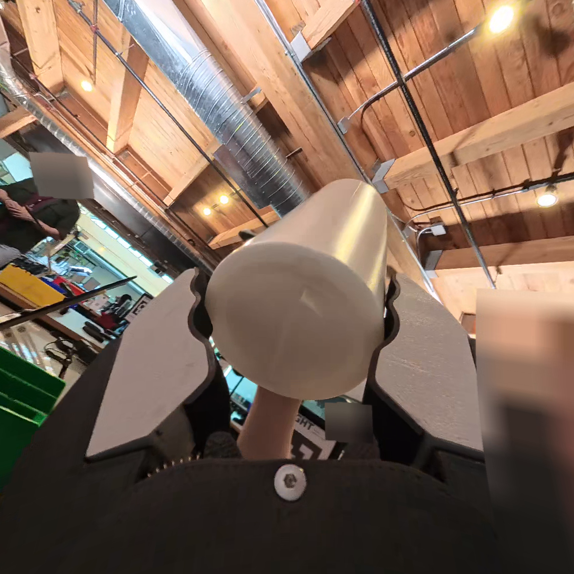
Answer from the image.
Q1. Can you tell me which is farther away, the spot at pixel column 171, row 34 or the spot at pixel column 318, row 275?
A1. The spot at pixel column 171, row 34.

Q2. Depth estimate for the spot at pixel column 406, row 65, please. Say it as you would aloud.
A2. Two hundred seven centimetres.

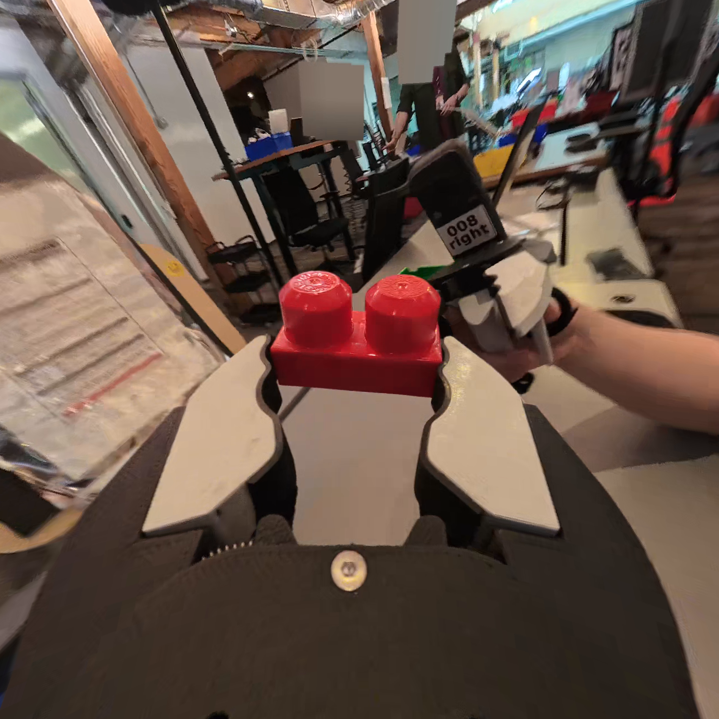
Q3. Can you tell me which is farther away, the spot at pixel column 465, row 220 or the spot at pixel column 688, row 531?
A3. The spot at pixel column 688, row 531.

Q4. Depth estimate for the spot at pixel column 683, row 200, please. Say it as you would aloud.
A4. Two hundred fifty-one centimetres.

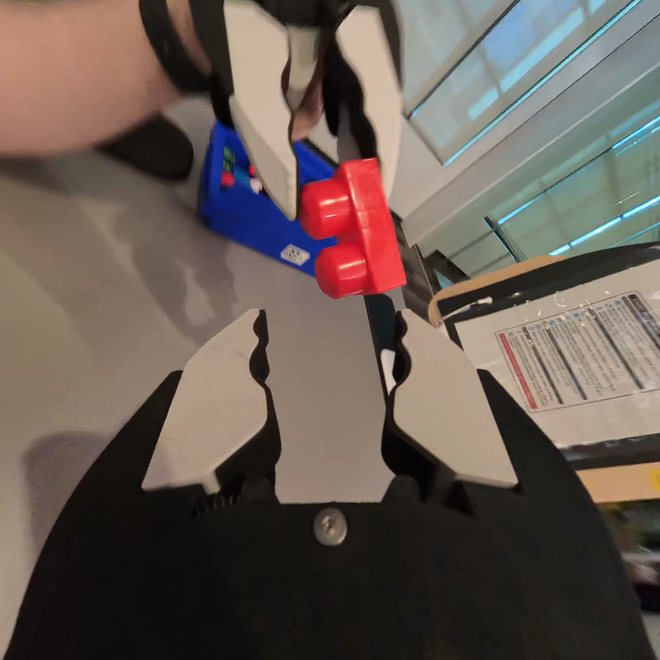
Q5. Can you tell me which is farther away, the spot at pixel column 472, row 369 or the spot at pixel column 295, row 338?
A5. The spot at pixel column 295, row 338.

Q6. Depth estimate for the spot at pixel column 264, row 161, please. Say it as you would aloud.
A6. Thirteen centimetres.

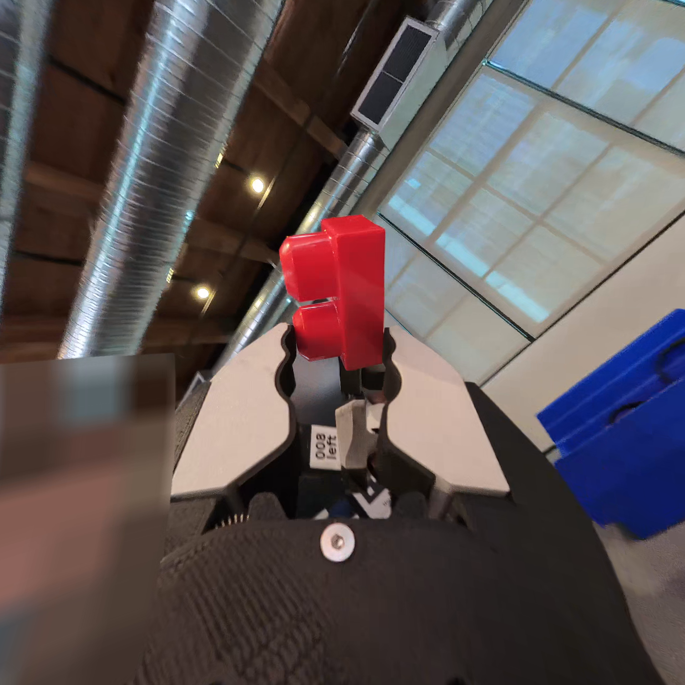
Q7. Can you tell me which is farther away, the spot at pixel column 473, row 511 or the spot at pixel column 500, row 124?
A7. The spot at pixel column 500, row 124.

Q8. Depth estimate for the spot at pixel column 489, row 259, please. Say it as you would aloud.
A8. Two hundred sixty-seven centimetres.

